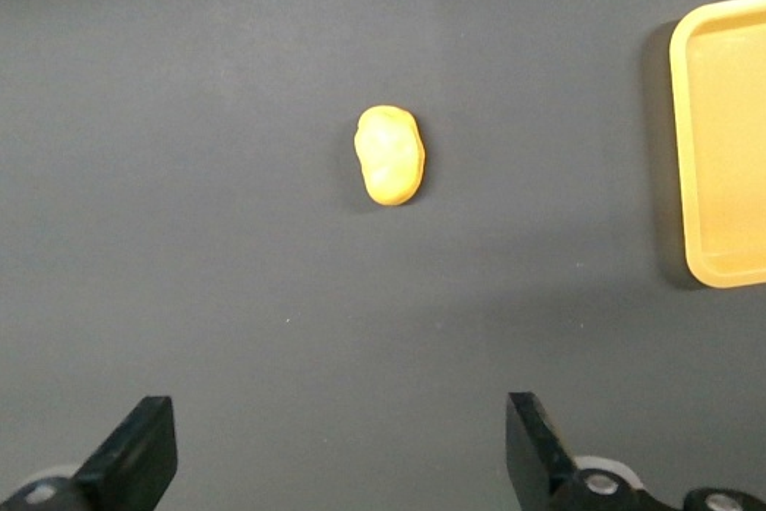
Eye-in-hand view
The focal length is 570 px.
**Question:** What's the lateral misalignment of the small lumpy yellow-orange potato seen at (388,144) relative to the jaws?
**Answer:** Right by 1.9 centimeters

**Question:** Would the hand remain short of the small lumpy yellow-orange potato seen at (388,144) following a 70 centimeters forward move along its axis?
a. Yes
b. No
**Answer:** b

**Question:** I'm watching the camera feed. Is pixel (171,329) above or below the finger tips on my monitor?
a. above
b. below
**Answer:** a

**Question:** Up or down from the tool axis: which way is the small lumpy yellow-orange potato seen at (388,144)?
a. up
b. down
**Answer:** a

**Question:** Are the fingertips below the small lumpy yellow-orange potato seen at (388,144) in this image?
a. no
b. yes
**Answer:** b

